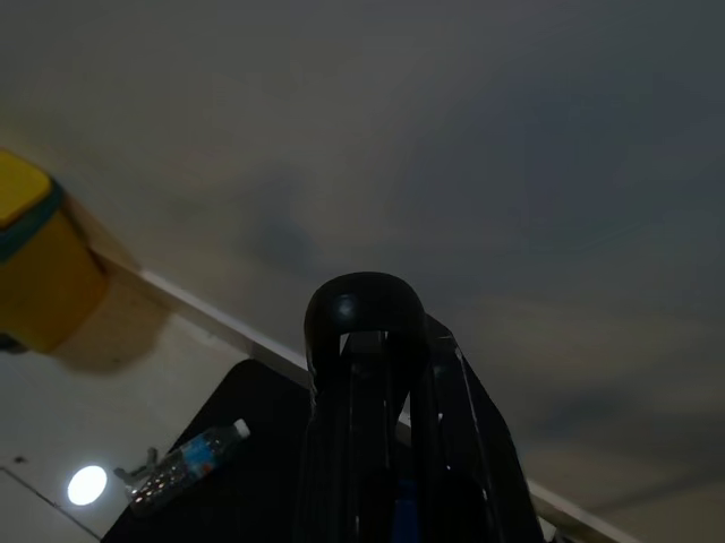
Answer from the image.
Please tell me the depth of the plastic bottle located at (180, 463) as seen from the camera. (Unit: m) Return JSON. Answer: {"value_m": 0.654}
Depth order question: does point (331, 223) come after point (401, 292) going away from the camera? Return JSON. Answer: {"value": true}
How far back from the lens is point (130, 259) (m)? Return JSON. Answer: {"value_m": 0.785}
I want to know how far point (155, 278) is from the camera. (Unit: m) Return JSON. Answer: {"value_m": 0.785}
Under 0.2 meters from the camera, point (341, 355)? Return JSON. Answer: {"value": true}
